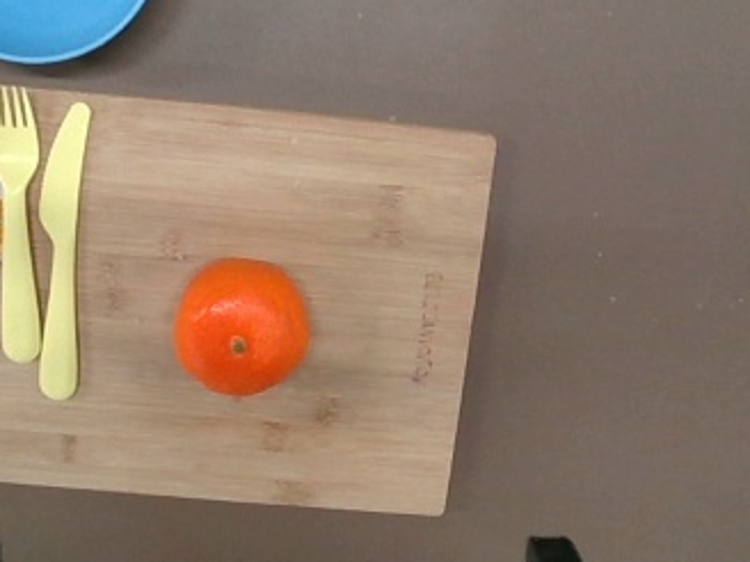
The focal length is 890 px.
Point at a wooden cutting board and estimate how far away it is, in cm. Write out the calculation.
Pixel: (369, 206)
Edge pixels: (172, 495), (209, 106)
Apparent size = √((209 - 172)² + (495 - 106)²) = 391 px
Physical size ≈ 23.8 cm
Distance from the camera = focal length · physical size / apparent size = 890 · 23.8 / 391 = 54.2 cm
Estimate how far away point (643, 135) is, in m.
0.522
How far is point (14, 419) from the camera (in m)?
0.531
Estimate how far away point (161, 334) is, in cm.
52.5
